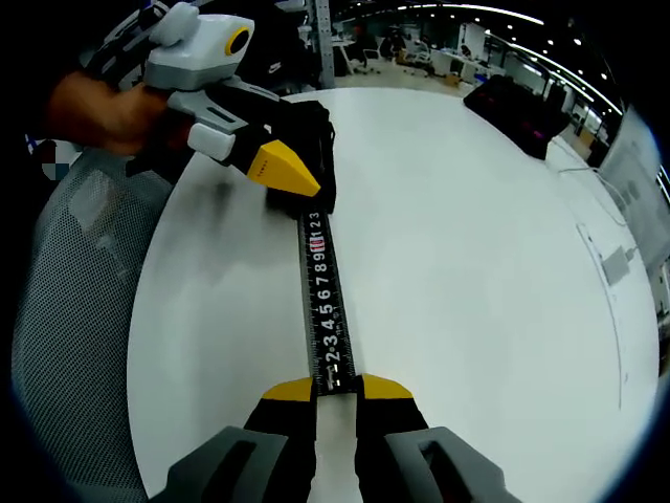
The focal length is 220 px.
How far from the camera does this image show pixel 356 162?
0.752 ft

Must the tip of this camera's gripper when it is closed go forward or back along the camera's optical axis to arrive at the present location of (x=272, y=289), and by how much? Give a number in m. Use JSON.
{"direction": "forward", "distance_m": 0.038}

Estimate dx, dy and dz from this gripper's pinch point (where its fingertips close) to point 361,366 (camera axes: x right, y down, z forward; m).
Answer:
(0.011, 0.001, 0.004)

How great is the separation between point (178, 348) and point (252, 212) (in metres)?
0.15

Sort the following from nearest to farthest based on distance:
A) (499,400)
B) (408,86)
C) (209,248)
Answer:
(499,400), (209,248), (408,86)

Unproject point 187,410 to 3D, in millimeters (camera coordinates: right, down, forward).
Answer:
(-117, 112, 116)

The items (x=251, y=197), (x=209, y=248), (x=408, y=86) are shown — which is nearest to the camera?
(x=209, y=248)

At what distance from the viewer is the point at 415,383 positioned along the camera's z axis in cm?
12.1

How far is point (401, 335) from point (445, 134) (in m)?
0.29

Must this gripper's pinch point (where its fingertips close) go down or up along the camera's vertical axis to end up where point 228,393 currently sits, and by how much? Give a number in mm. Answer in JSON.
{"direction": "down", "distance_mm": 28}

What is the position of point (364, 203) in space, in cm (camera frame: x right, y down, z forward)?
(2.5, -5.8, 19.7)

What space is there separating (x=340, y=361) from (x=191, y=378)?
124 millimetres

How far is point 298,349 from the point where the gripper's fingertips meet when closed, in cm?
3.4

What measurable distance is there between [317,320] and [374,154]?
0.672 feet

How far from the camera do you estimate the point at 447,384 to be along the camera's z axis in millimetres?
117

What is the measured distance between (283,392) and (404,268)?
118 millimetres

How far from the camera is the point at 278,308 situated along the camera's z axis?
0.509ft

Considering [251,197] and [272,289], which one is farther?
[251,197]

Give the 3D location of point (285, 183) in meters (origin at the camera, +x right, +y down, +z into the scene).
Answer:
(-0.036, -0.057, 0.143)

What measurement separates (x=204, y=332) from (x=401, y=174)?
237mm

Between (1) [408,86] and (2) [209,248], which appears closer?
(2) [209,248]

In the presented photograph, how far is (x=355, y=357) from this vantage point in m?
0.13

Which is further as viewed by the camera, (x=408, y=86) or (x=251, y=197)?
(x=408, y=86)

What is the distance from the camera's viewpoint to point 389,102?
1.086 feet

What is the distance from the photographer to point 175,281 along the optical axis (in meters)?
0.17

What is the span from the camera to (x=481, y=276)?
14.9cm

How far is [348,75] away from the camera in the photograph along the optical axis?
7.848 feet
